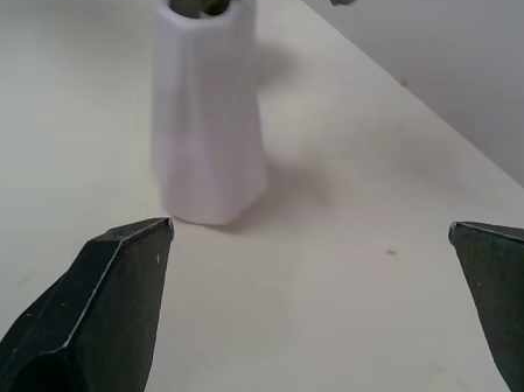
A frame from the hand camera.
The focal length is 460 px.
### width of the tall vase? Tell me briefly.
Just about 59 mm.

### How far into the scene is the tall vase, counting from the camera? Tell me briefly.
Roughly 262 mm from the viewpoint.

